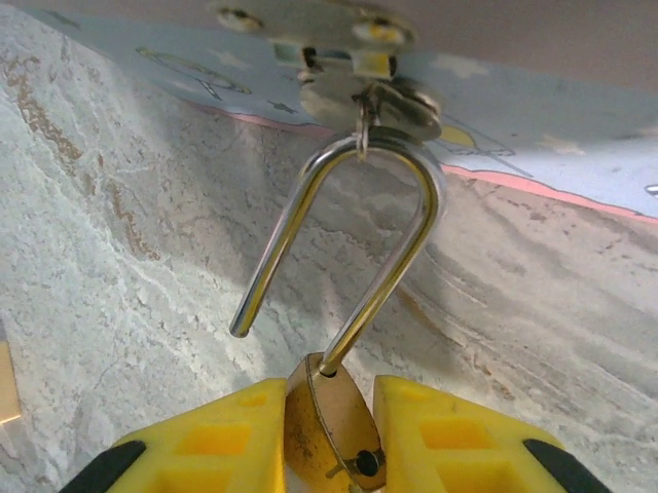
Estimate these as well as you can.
how far is the small brass-gold padlock seen at [321, 416] from point [448, 219] in real life
(in mm) Roughly is fine. Digits only.
Answer: 53
Work out how far point [469, 347] is from the camera's viewpoint. (in mm) Roughly is fine. Digits only.
Answer: 92
Estimate the true distance between point [92, 213] and point [442, 418]. (in mm) Roughly is fine. Digits only.
Answer: 134
